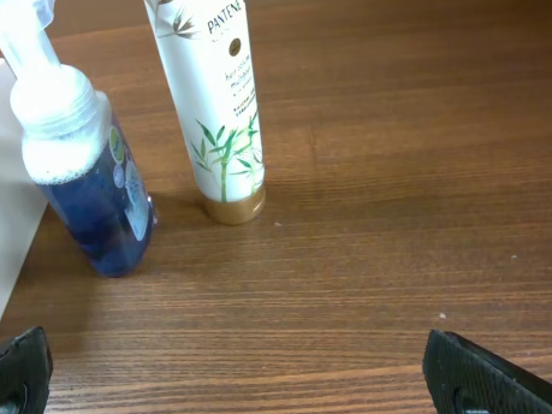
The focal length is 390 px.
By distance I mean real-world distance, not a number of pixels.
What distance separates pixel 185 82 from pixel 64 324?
17.1cm

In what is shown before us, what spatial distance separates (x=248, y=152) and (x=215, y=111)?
1.58 inches

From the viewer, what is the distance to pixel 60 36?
0.540 meters

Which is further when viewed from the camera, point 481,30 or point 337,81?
point 481,30

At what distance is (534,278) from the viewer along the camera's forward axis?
0.820 feet

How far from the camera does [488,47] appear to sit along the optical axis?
1.436 feet

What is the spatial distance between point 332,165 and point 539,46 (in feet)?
0.956

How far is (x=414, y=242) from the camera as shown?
272 millimetres

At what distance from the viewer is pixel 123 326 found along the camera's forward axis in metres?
0.239

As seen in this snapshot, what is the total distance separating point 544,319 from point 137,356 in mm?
236

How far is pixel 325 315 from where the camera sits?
0.239 meters

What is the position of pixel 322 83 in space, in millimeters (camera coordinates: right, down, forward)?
(48, -129, 410)

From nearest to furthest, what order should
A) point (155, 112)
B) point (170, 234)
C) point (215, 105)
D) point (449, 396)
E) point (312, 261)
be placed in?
point (449, 396) → point (215, 105) → point (312, 261) → point (170, 234) → point (155, 112)

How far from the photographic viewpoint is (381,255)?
0.873 ft

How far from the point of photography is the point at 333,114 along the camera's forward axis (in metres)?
0.374

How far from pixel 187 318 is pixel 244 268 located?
5.0 centimetres

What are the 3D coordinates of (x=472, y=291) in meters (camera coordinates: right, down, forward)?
(0.119, 0.052, 0.245)

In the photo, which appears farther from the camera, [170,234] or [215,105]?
[170,234]

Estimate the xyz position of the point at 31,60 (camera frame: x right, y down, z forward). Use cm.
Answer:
(-11.5, -6.9, 17.5)

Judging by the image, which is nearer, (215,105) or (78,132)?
(78,132)

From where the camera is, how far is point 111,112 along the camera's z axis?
0.219 metres

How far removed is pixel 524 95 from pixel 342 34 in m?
0.213

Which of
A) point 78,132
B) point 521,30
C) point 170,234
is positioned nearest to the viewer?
point 78,132
